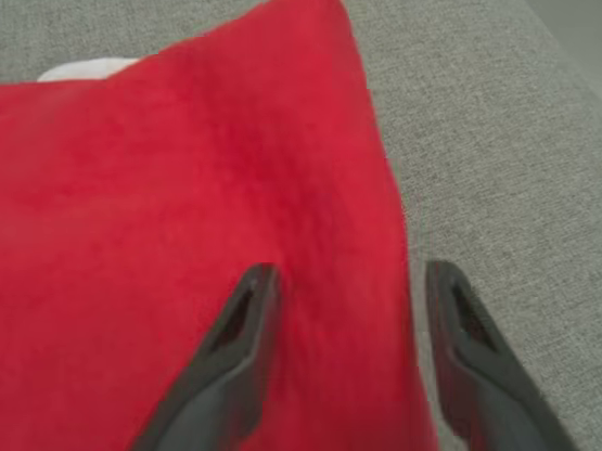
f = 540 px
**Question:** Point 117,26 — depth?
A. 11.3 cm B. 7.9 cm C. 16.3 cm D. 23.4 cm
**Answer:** D.

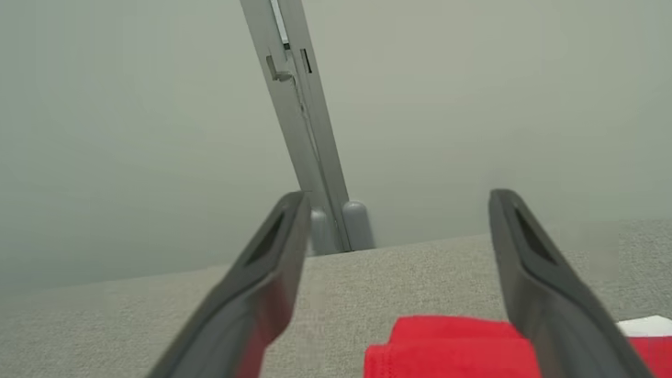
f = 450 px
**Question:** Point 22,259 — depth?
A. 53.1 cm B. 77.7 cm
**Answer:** B.

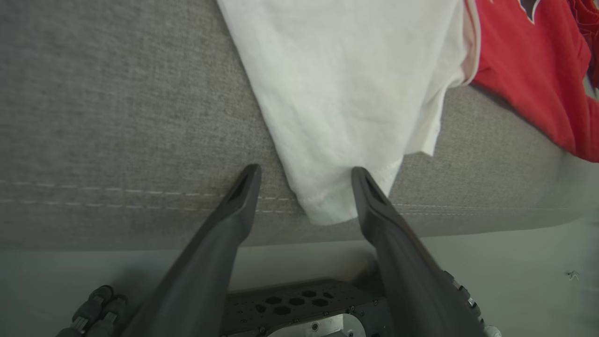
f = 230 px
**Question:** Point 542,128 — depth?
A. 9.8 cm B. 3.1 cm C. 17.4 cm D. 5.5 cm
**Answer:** C.

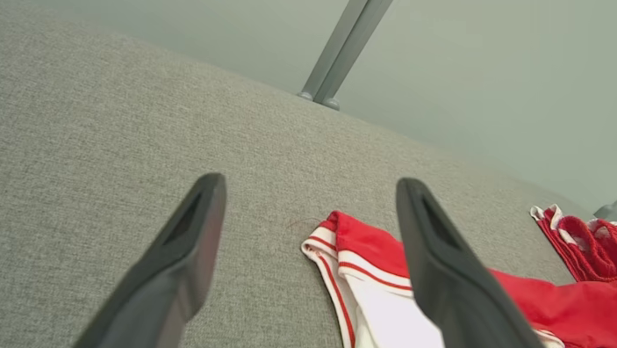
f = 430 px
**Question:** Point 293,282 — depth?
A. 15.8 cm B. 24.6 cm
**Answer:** B.

